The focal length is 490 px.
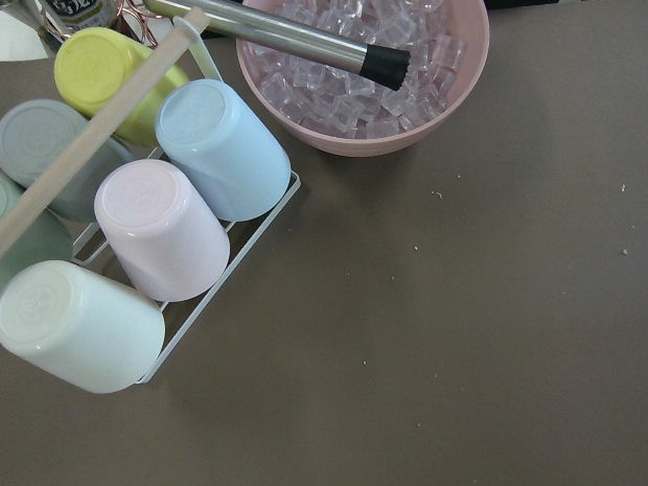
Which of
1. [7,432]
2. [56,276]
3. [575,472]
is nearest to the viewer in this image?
[56,276]

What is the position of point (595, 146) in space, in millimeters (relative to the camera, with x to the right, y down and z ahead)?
(249, -88, 444)

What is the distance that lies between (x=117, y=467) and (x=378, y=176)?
1.083ft

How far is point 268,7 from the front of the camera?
1.338 feet

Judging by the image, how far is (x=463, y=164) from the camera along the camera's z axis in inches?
17.52

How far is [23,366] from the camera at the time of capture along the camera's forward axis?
416mm

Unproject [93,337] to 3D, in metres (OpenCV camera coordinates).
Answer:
(-0.131, 0.054, 0.278)

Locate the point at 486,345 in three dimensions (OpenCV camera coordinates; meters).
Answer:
(0.135, 0.085, 0.405)

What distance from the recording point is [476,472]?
0.381 m

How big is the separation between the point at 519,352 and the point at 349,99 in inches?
9.99

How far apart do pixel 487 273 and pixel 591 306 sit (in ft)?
0.293

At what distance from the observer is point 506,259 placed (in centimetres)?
42.2

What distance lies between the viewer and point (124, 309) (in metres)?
0.298

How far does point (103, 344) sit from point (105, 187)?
0.092 m

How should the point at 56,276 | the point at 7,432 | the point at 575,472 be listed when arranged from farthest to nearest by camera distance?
the point at 7,432 > the point at 575,472 > the point at 56,276

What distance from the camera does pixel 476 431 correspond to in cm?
38.8

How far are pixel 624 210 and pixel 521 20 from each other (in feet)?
0.693

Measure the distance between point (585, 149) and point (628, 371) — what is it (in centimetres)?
19.7

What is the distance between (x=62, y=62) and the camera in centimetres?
30.7

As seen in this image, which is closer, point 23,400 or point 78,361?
point 78,361

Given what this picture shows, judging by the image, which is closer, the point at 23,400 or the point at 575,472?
the point at 575,472

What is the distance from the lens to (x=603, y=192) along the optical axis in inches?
17.06
